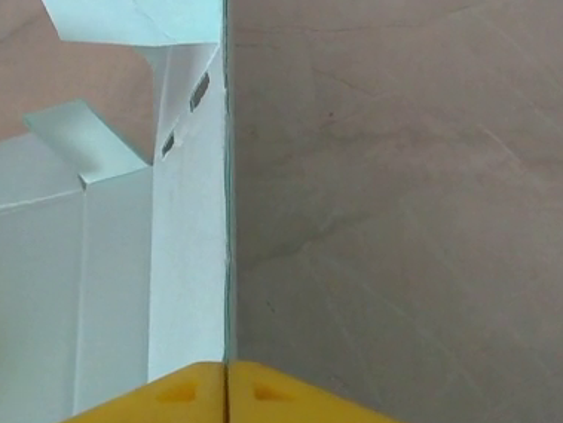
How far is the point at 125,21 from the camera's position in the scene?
140 mm

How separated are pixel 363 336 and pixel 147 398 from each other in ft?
0.399

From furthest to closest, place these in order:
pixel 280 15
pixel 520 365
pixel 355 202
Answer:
pixel 280 15, pixel 355 202, pixel 520 365

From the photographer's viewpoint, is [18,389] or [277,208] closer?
[277,208]

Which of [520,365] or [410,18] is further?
[410,18]

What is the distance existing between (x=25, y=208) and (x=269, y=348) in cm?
14.5

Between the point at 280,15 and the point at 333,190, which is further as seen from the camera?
the point at 280,15

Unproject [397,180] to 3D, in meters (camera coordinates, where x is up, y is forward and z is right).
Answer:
(0.010, 0.195, 0.037)

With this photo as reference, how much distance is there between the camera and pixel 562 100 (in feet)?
0.580

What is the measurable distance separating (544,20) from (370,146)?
6.4 centimetres

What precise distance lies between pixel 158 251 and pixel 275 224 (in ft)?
0.159

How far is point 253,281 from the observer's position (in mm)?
212

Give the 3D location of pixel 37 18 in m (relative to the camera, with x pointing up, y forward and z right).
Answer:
(0.103, 0.294, -0.130)

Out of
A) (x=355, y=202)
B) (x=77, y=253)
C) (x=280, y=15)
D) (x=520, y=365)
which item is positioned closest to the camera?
(x=520, y=365)

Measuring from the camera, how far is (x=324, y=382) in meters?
0.194

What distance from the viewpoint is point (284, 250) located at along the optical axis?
20.8cm

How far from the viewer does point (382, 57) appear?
8.02 inches

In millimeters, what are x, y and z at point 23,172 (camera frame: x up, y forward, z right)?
(19, 277, -128)

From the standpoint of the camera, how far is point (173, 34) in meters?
0.143

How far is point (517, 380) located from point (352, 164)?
0.081 metres

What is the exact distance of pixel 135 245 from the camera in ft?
0.775

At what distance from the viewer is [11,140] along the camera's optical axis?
286mm

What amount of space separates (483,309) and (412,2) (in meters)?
0.104
